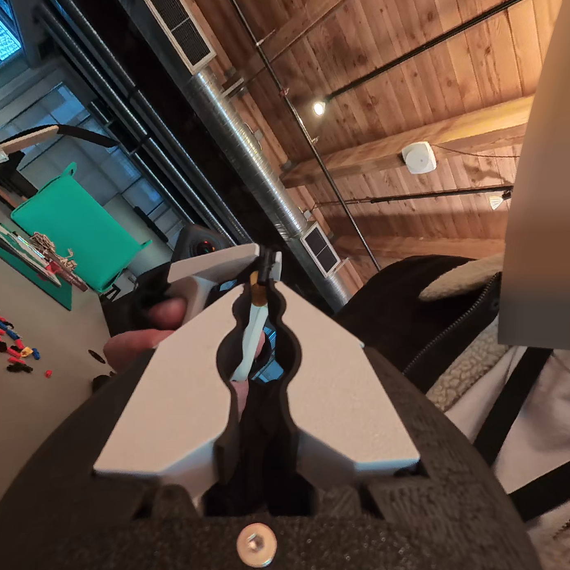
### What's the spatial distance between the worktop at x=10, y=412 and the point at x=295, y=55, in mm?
3937 mm

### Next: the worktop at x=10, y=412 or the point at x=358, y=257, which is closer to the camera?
the worktop at x=10, y=412

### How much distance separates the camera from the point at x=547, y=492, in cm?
21.1 cm

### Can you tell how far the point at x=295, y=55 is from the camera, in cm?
343.2 cm

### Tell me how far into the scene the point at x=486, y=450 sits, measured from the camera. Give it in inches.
9.6 in

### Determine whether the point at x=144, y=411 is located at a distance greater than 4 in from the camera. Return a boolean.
false

